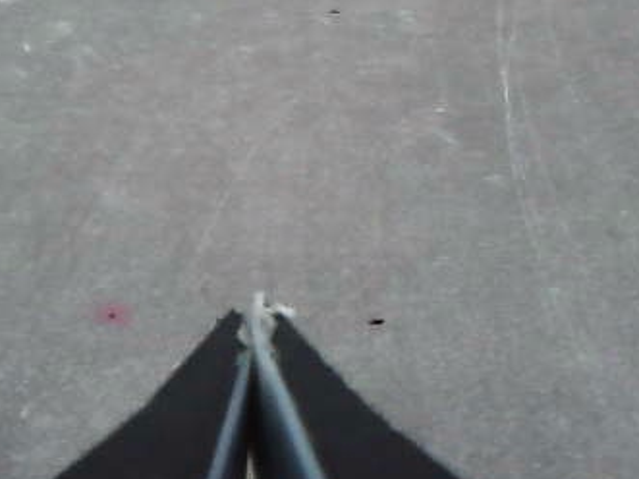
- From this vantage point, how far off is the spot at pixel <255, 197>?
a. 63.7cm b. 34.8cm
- b
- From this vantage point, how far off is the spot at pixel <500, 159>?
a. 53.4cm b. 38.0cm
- b
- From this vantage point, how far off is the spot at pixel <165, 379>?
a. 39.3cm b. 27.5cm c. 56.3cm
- b
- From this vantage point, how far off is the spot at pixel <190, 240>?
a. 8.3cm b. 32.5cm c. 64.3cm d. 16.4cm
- b
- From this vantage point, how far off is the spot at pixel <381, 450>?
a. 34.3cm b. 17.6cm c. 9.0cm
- c
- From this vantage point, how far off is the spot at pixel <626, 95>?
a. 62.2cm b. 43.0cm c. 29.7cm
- b
